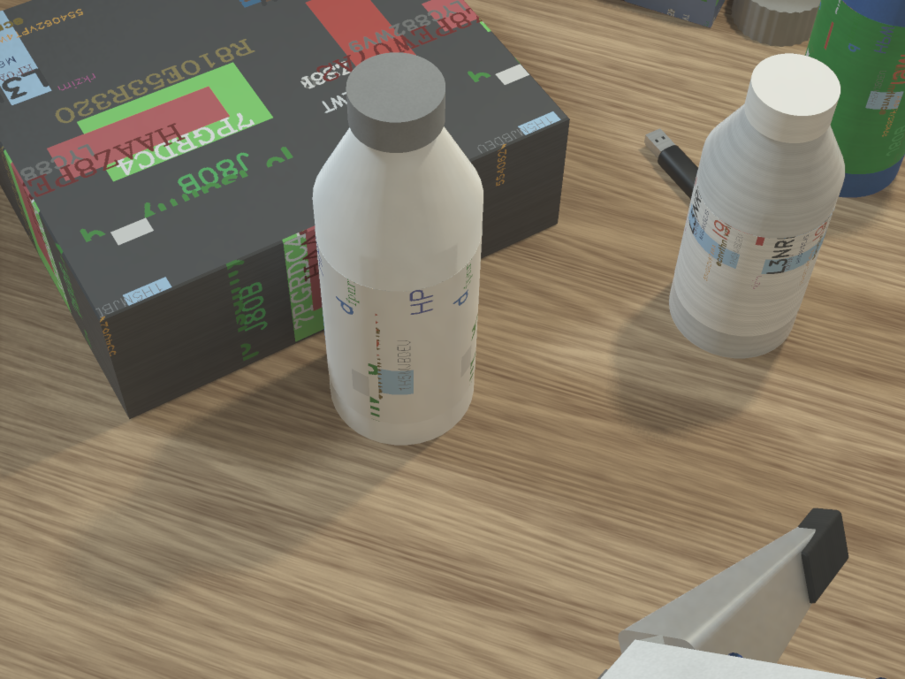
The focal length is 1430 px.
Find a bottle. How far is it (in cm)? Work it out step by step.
Position in the image: (399, 256)
Endpoints: (316, 248), (481, 248)
Apparent span = 481 - 316 = 165 px
Actual span ~ 5.4 cm
Depth = focal length * actual span / apparent span = 1430 * 5.4 / 165 = 46.8 cm
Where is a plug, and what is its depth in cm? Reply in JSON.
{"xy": [673, 160], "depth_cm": 61.8}
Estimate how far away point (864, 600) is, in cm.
50.7
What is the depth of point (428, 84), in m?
0.43
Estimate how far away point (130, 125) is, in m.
0.55
